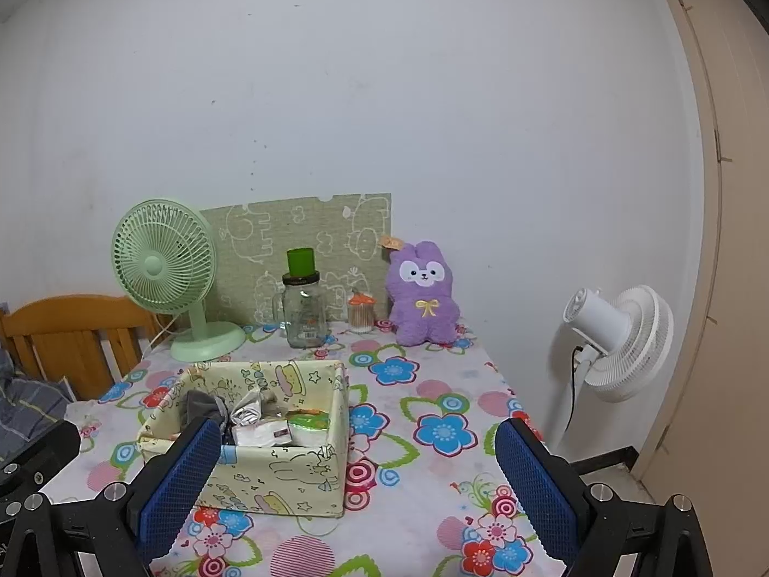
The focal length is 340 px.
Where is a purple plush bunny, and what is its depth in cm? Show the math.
Location: (424, 311)
Edge pixels: (391, 297), (451, 290)
Size in pixels = √((451 - 391)² + (297 - 290)²) = 60 px
Physical size ≈ 11.7 cm
Distance = focal length · physical size / size in pixels = 340 · 11.7 / 60 = 66.3 cm
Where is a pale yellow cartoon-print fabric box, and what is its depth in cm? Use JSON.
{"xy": [285, 479], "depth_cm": 26.1}
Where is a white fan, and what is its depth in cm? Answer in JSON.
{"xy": [627, 333], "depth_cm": 56.2}
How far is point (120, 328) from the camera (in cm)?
74.6
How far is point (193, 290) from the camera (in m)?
0.54
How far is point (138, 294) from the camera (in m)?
0.52
